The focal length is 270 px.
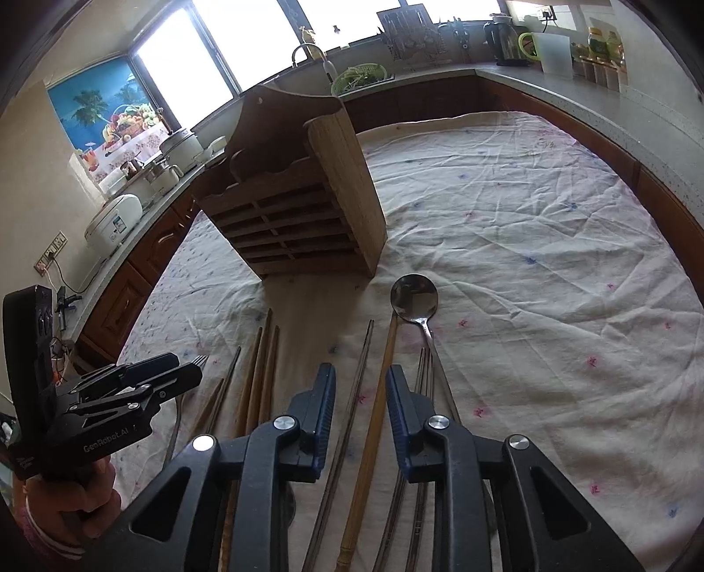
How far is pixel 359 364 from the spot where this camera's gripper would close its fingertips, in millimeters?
57

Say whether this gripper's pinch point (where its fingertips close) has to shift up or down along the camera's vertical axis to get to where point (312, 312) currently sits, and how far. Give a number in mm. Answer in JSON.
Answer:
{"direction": "up", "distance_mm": 27}

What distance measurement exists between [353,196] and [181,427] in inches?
10.30

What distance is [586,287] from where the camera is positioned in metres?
0.148

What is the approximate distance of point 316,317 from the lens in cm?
22.8

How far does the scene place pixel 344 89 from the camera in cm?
106.0

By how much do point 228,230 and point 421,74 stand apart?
3.695 feet

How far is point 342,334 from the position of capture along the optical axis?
0.679 feet

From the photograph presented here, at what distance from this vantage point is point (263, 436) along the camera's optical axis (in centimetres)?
7.2

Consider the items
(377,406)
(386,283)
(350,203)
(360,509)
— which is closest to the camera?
(360,509)

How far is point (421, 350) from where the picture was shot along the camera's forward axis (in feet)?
0.576

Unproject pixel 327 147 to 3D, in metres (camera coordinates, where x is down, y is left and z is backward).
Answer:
(-0.103, 0.020, -0.159)

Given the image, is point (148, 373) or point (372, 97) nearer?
point (148, 373)

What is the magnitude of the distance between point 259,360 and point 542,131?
50.0 centimetres

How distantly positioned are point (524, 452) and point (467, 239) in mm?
194

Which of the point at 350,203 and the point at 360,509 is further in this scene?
the point at 350,203

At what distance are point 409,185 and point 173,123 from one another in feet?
8.022

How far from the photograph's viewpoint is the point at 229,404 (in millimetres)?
202

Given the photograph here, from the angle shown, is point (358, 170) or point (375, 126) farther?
point (375, 126)

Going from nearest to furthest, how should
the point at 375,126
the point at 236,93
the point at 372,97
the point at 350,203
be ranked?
the point at 350,203, the point at 372,97, the point at 375,126, the point at 236,93

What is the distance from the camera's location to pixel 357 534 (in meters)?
0.112

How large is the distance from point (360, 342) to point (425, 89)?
113.8 cm

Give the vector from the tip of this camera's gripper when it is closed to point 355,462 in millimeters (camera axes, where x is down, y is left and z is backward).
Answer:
(60, 3, -14)

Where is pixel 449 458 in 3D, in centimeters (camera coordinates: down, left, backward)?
(4.3, -2.5, -6.2)

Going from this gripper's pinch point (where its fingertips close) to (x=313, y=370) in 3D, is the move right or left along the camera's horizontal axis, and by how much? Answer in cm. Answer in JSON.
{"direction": "left", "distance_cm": 3.4}

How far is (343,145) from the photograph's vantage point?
175 mm

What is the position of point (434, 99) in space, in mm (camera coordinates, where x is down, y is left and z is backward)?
(-841, -319, -862)
